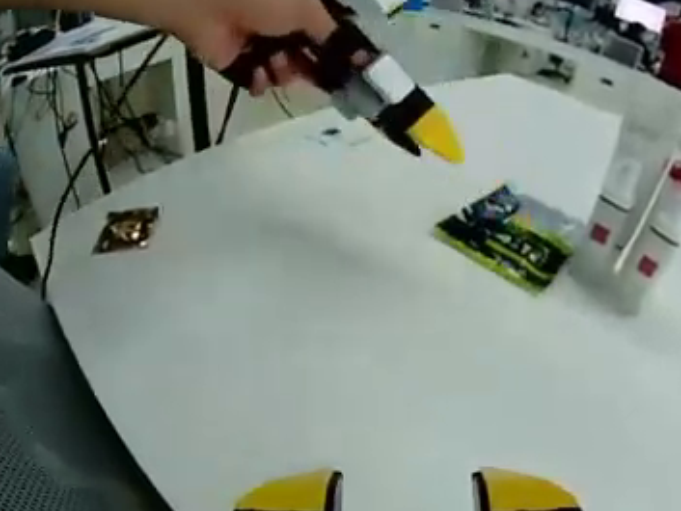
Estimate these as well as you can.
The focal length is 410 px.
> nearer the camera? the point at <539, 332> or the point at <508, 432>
point at <508, 432>
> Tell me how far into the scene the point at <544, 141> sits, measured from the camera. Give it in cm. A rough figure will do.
59
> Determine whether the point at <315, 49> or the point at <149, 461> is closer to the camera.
point at <149, 461>
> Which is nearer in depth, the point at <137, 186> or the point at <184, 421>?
point at <184, 421>
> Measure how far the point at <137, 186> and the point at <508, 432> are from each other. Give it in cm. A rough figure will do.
44
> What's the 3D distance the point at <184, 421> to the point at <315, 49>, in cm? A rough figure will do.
26
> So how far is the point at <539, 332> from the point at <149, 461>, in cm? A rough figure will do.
27
